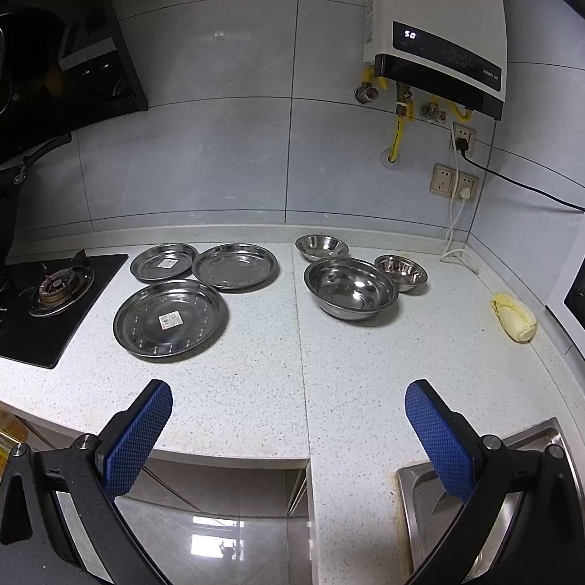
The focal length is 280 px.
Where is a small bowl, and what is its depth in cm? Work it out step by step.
Location: (321, 246)
Edges: (297, 249), (347, 245)
Size in the image = sqrt((347 - 297)**2 + (249 - 245)**2) = 50 px
Real size ~ 12.3 cm
Depth = focal length * real size / size in the image = 280 * 12.3 / 50 = 68.9 cm
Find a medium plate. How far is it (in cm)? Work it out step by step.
Location: (236, 267)
Edges: (192, 267), (277, 267)
Size in the image = 277 - 192 = 85 px
Real size ~ 19.2 cm
Depth = focal length * real size / size in the image = 280 * 19.2 / 85 = 63.2 cm
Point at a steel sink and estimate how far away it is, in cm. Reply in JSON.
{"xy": [442, 504], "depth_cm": 22.4}
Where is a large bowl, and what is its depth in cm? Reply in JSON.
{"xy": [350, 288], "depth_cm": 55.8}
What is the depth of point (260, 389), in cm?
37.4
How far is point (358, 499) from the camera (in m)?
0.250
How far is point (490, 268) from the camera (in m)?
0.626
